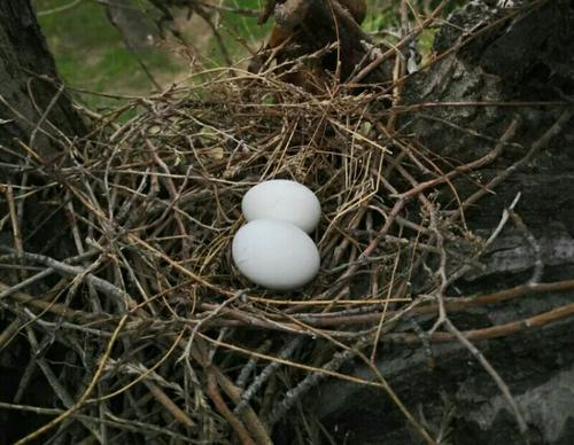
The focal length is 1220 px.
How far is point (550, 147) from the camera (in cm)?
55.8
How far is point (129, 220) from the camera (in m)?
0.57
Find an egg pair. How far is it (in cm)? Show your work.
Position in the image: (278, 235)
Endpoints: (274, 289), (281, 179)
Apparent size = √((281 - 274)² + (289 - 179)²) = 110 px
True size ≈ 5.0 cm
Distance from the camera = focal length · true size / apparent size = 1220 · 5.0 / 110 = 55.5 cm
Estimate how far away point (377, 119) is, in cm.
61.2
